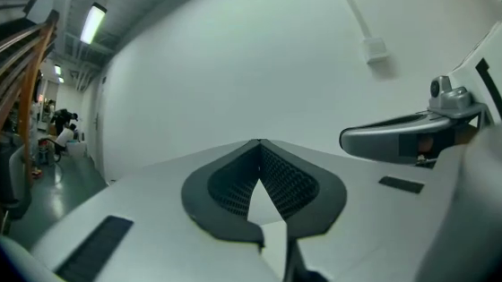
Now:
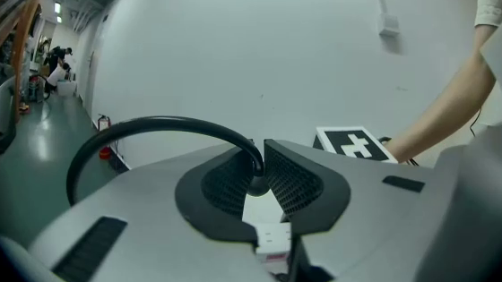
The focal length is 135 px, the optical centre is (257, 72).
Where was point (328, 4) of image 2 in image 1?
[305, 43]
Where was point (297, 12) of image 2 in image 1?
[274, 60]
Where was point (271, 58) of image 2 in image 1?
[257, 115]
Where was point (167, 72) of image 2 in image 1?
[165, 135]
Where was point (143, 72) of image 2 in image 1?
[145, 133]
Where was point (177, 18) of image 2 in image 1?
[166, 79]
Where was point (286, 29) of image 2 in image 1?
[267, 81]
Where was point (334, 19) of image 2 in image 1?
[315, 59]
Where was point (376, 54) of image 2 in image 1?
[368, 86]
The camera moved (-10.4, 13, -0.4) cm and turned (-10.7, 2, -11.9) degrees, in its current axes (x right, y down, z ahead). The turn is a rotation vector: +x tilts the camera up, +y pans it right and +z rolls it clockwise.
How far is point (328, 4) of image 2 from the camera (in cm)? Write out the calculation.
Same point in image 1: (305, 43)
Lens distortion: too large to triangulate
Depth ≈ 54.3 cm
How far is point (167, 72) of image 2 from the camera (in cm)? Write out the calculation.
Same point in image 1: (165, 135)
Lens distortion: too large to triangulate
Depth ≈ 76.2 cm
